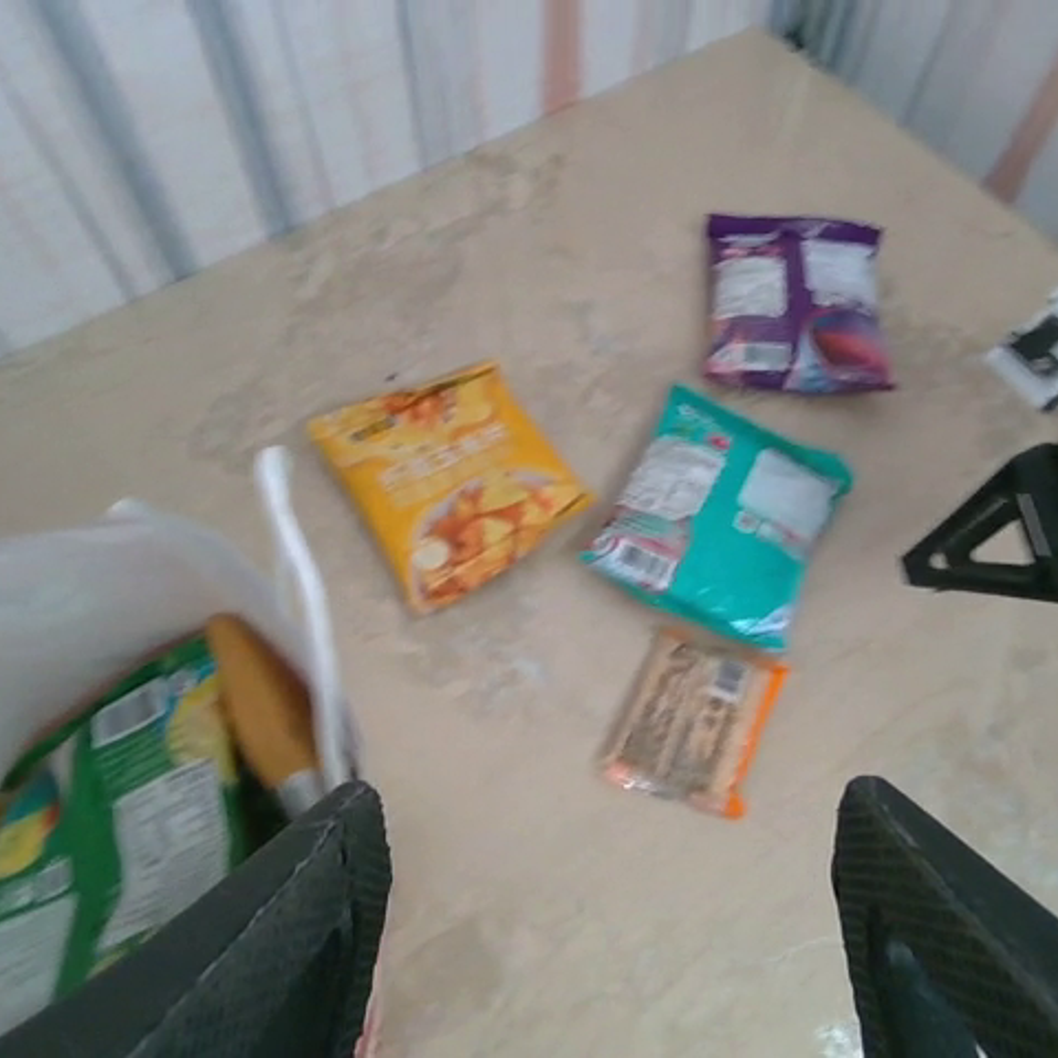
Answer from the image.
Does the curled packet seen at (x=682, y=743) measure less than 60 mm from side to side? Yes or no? No
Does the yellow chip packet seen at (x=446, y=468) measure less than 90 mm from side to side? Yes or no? No
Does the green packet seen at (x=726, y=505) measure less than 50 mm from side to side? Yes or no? No
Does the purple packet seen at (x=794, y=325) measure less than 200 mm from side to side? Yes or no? Yes
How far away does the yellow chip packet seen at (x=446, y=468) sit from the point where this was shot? About 54.9 cm
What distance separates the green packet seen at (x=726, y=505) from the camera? About 52.6 cm
